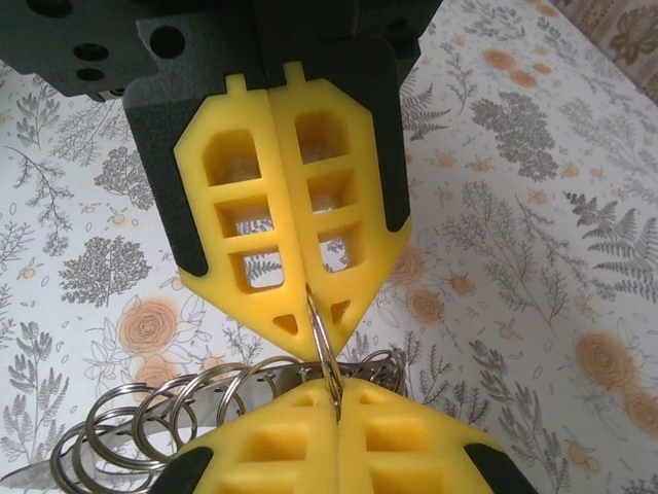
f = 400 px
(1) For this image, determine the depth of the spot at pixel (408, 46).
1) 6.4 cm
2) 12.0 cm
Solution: 2)
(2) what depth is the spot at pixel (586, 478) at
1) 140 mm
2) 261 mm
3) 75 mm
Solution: 2)
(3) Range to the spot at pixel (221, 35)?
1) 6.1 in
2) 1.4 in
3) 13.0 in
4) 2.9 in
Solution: 4)
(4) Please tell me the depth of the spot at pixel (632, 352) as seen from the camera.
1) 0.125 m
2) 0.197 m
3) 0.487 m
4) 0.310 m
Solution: 4)
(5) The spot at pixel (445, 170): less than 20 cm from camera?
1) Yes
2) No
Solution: 2)
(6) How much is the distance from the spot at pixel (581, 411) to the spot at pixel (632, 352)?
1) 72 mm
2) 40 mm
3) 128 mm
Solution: 1)
